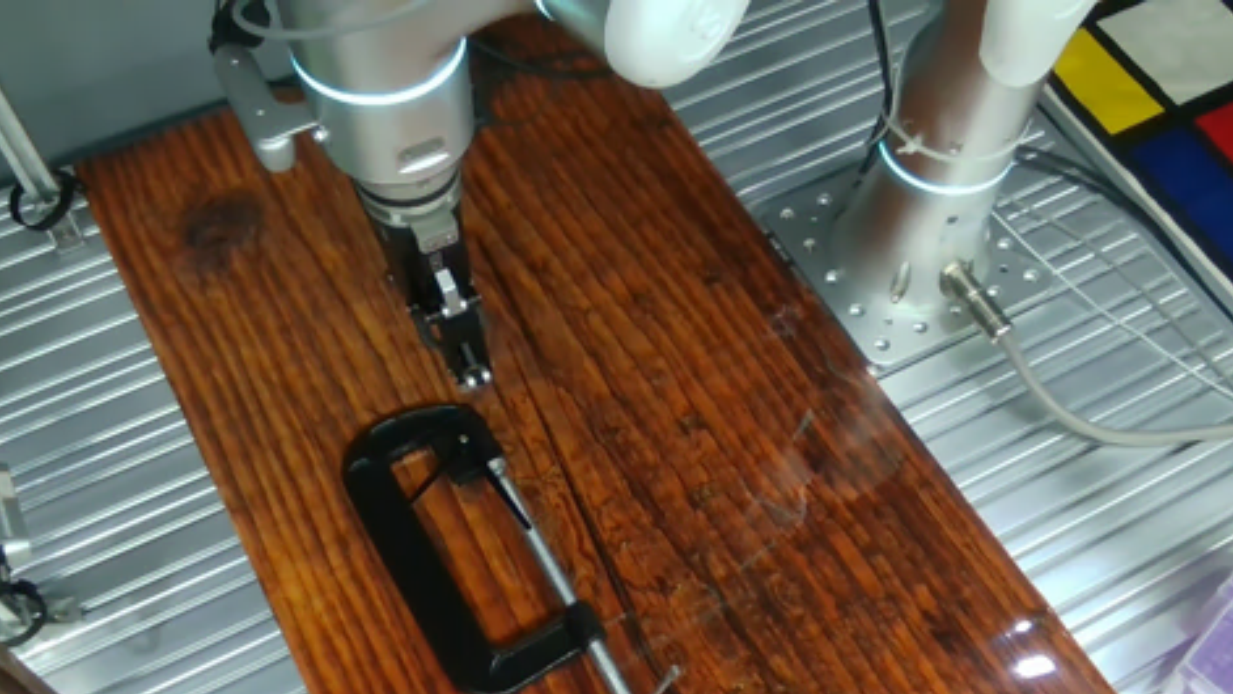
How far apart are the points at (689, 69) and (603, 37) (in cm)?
5.6
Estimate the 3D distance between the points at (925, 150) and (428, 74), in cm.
52.5
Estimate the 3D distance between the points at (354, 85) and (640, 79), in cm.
16.0
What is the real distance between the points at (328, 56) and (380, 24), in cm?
3.9
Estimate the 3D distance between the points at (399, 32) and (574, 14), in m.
0.094
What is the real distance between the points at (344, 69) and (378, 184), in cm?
9.5
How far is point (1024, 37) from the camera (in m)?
0.918
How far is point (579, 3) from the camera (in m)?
0.633
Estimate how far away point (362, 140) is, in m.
0.711
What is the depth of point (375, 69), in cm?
66.1
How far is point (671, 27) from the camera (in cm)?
62.5
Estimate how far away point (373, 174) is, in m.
0.738
